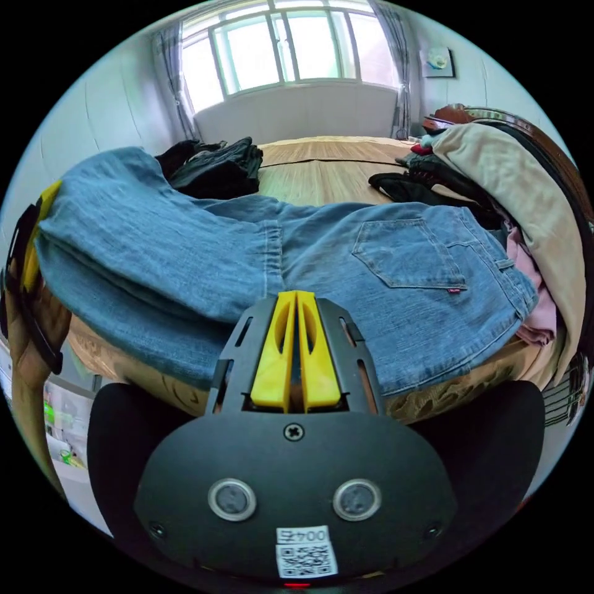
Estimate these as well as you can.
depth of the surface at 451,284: 18.8 centimeters
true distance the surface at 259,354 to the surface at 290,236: 24.3 centimeters
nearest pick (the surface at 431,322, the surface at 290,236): The surface at 431,322
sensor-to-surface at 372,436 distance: 4.3 centimeters
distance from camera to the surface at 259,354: 7.7 centimeters
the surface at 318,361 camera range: 7.5 centimeters
